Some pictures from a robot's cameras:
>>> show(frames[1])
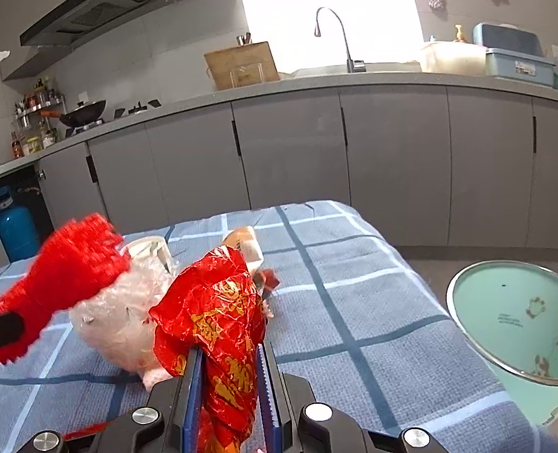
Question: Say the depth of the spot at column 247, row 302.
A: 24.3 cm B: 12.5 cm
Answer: B

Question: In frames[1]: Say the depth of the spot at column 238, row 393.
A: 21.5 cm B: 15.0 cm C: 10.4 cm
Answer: C

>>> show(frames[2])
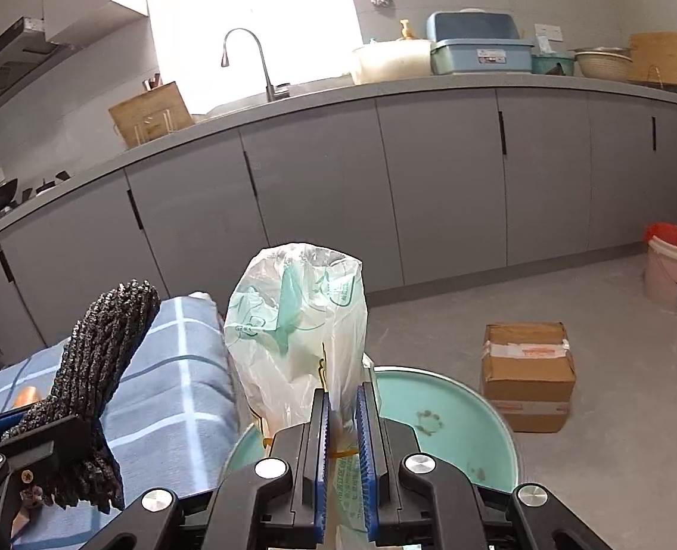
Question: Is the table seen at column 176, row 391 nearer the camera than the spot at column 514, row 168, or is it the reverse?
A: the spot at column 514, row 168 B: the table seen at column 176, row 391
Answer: B

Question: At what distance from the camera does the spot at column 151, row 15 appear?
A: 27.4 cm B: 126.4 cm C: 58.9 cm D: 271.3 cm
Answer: B

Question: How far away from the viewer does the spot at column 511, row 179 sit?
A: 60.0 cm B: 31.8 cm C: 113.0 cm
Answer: C

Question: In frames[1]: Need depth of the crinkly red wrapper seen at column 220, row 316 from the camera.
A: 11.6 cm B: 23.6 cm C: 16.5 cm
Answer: A

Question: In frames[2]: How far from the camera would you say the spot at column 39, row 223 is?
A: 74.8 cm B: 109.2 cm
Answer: B

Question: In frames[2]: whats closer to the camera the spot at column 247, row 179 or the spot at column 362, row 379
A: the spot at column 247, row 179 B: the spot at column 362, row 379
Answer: B

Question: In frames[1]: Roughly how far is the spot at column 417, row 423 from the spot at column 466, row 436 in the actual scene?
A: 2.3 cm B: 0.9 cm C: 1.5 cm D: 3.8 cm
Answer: D

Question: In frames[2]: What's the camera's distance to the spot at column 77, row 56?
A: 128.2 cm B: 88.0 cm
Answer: A

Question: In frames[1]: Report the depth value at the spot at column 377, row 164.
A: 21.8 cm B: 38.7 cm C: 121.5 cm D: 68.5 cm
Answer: C

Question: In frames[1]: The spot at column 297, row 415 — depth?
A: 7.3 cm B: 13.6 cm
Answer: A

